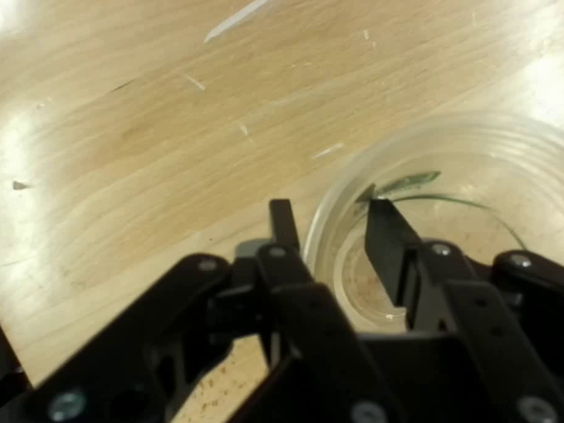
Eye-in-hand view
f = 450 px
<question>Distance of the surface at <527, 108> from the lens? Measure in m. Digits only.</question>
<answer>0.222</answer>
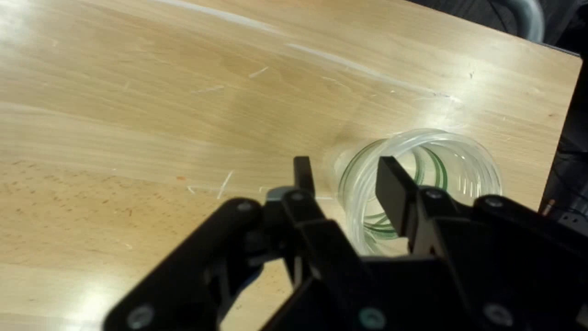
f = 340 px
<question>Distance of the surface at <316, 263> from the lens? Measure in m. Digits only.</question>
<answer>0.084</answer>
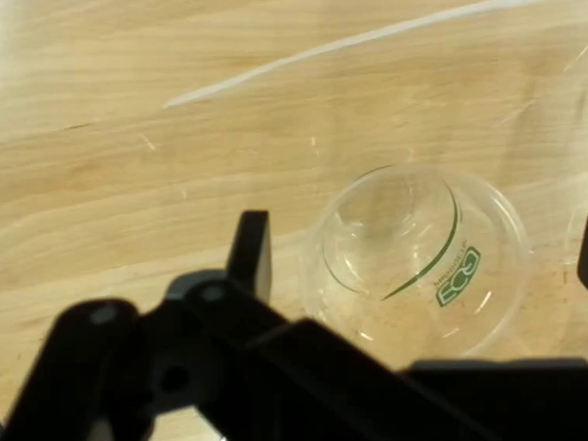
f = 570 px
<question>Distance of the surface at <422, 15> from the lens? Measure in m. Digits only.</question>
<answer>0.279</answer>
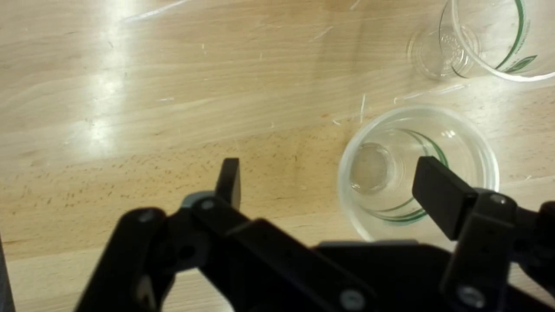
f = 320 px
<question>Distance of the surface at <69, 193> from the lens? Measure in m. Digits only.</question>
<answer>0.311</answer>
